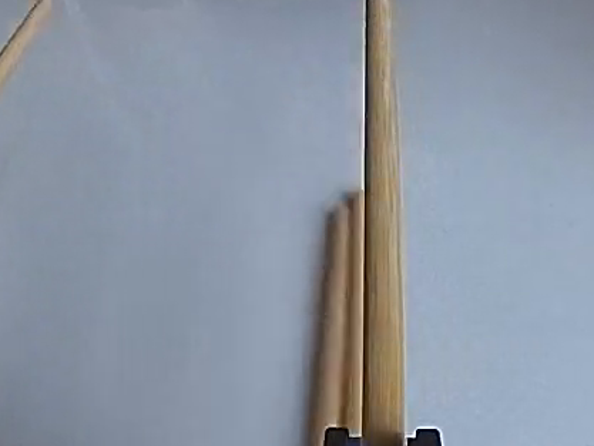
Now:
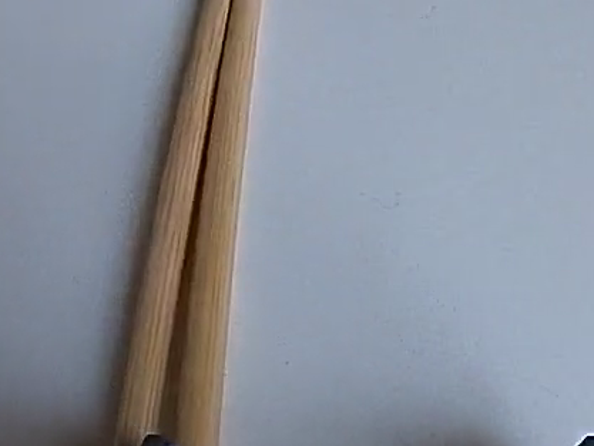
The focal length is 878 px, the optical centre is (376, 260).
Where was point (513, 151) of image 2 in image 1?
[568, 438]
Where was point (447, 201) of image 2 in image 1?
out of view
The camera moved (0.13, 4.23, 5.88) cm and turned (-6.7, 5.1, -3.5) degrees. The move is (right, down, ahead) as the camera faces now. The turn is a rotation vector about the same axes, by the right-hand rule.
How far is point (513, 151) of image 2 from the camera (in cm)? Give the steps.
In image 1: (568, 438)
Lens distortion: too large to triangulate
Estimated depth ~ 16.4 cm
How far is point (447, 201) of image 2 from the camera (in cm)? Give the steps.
In image 1: out of view, so can't triangulate
Estimated depth ~ 15.9 cm
